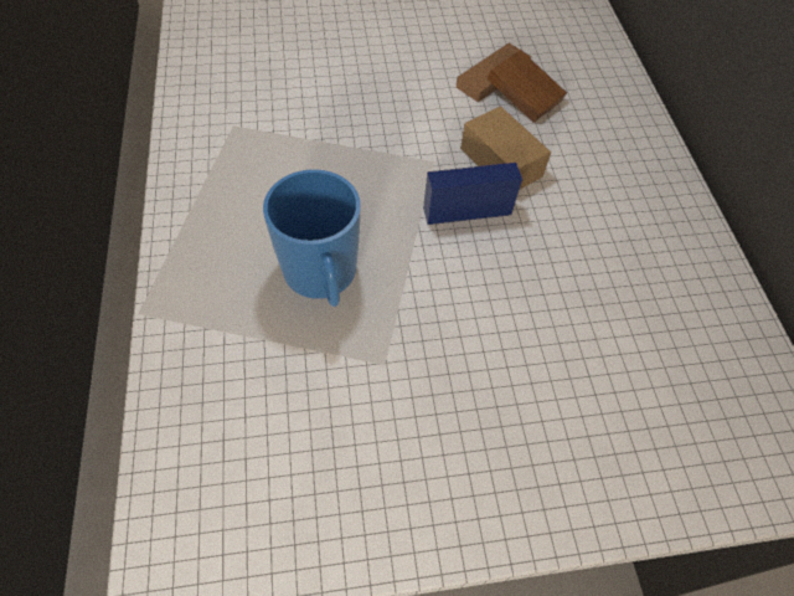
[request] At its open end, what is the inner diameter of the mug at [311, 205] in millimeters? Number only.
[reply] 85
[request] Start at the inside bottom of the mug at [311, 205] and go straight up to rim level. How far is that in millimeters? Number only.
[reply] 101
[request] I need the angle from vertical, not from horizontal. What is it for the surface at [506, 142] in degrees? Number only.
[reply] 90
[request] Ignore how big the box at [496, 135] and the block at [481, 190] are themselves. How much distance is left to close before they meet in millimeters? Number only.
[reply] 5
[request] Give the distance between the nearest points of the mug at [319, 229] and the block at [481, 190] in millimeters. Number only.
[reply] 92
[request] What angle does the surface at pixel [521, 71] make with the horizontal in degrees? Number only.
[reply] 13
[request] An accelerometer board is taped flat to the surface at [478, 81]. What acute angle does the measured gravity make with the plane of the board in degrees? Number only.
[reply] 89
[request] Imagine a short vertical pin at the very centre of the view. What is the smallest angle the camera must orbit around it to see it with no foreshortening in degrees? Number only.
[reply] 58
